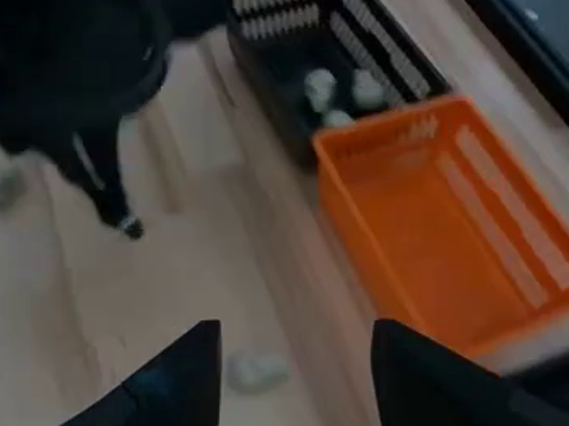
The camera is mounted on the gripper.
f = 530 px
<question>Does the orange basket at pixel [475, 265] appear on the left or right relative to the tool tip?
A) right B) left</question>
<answer>A)</answer>
<question>How far must I push the gripper forward so the fingertips line up with the orange basket?
A) 0.225 metres B) 0.105 metres</question>
<answer>A)</answer>
